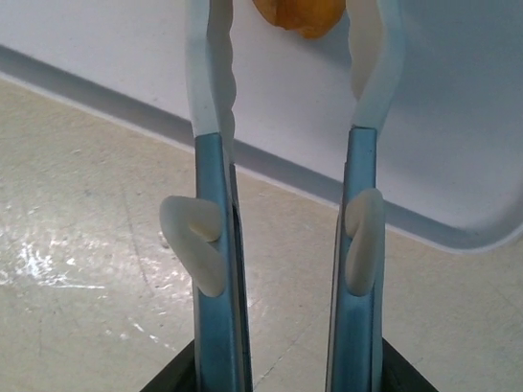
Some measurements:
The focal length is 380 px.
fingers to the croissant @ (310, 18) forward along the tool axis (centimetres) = 9.2
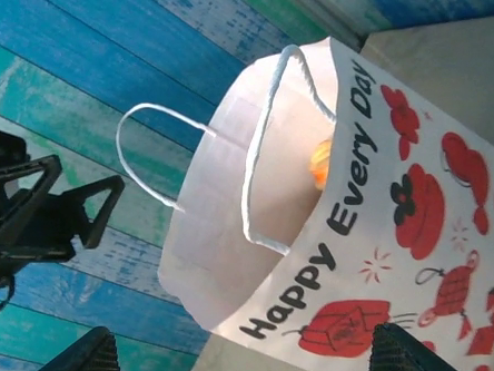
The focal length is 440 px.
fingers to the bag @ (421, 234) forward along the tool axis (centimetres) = 15.0
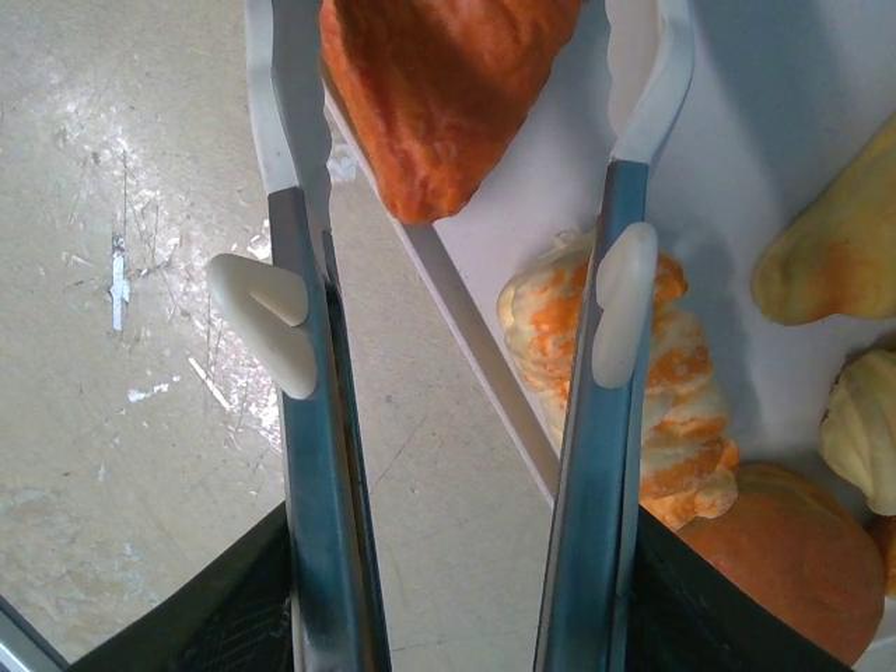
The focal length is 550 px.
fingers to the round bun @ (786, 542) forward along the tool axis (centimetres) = 7.1
